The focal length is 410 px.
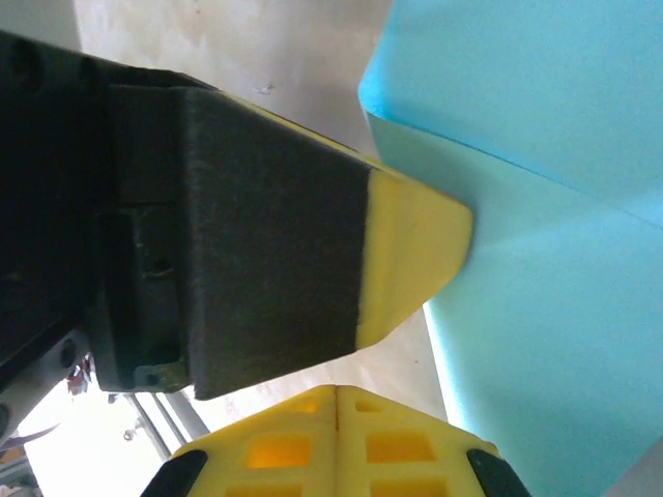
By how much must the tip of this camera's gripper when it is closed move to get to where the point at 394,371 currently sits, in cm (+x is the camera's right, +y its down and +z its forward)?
(1.9, 0.1, 3.2)

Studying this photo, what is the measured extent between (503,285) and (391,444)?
48 mm

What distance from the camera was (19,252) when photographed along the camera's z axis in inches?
2.28

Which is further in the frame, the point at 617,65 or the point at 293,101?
the point at 293,101

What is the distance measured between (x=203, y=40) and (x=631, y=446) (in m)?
0.189

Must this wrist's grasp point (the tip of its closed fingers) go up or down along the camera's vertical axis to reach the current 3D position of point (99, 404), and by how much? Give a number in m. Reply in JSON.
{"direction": "down", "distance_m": 0.098}

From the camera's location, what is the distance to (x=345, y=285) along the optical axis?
0.075 meters

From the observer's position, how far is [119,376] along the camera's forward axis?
0.084 m

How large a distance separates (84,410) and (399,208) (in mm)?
444

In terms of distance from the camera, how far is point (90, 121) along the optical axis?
6.9cm

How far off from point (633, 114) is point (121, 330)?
0.354ft

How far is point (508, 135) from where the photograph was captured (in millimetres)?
92

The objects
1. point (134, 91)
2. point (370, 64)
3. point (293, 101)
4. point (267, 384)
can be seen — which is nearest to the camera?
point (134, 91)

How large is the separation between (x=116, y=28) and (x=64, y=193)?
0.200 m

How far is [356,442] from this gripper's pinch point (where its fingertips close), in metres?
0.027

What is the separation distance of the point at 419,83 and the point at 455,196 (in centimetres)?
3.1

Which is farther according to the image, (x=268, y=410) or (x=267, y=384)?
(x=267, y=384)

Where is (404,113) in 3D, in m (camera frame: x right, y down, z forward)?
(0.019, -0.037, 0.109)

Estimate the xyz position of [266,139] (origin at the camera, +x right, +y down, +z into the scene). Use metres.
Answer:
(-0.011, -0.018, 0.066)

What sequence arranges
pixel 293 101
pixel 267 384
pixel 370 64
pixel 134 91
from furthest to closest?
pixel 267 384
pixel 293 101
pixel 370 64
pixel 134 91

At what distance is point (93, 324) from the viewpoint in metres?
0.080

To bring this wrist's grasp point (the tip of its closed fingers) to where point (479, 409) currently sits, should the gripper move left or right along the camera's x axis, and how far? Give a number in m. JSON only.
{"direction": "right", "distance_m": 0.039}

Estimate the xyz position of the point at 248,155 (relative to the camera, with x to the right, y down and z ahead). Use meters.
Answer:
(-0.014, -0.016, 0.066)

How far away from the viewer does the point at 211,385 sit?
8.0 centimetres

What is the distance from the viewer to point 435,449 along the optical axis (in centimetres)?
6.4

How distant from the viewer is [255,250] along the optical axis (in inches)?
2.83

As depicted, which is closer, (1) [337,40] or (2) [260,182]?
(2) [260,182]
